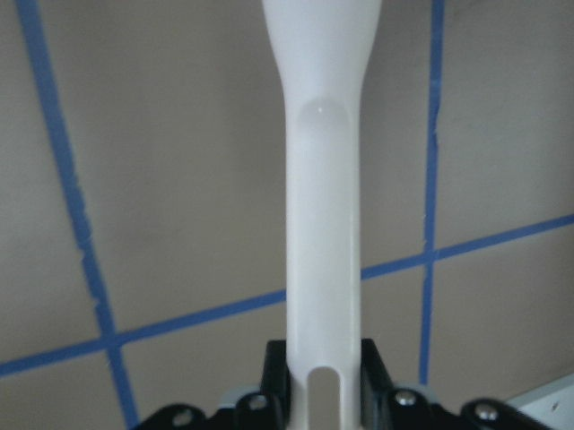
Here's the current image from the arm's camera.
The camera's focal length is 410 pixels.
- Which is the closer of the two, the spot at pixel (x=31, y=187) or the spot at pixel (x=516, y=275)? Reply in plain English.
- That would be the spot at pixel (x=31, y=187).
- Of the spot at pixel (x=412, y=84) and the spot at pixel (x=392, y=384), is the latter farther from the camera? (Y/N)
- N
- What depth would a depth sensor at the camera report for the spot at pixel (x=104, y=389)? [cm] Reply in plain English.
- Depth: 28.3 cm.
- Tell me the distance from the viewpoint to the spot at pixel (x=534, y=412). [cm] Reply in plain English.
- 44.4 cm.
